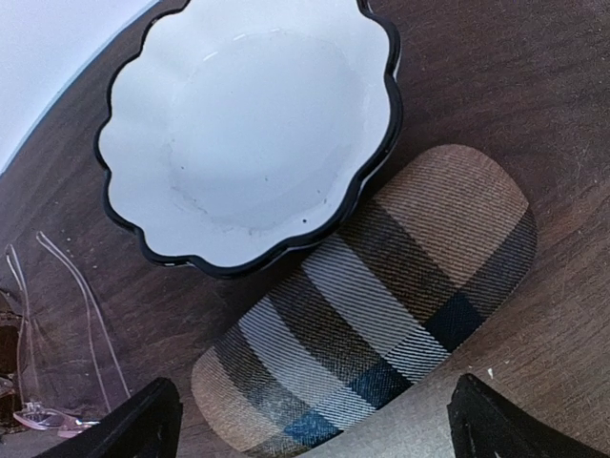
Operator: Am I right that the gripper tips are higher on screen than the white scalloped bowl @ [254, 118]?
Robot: no
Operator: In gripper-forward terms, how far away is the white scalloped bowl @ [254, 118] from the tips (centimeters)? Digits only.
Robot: 9.7
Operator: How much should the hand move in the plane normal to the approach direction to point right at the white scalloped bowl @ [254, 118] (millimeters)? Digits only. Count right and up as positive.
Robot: [-29, 75]
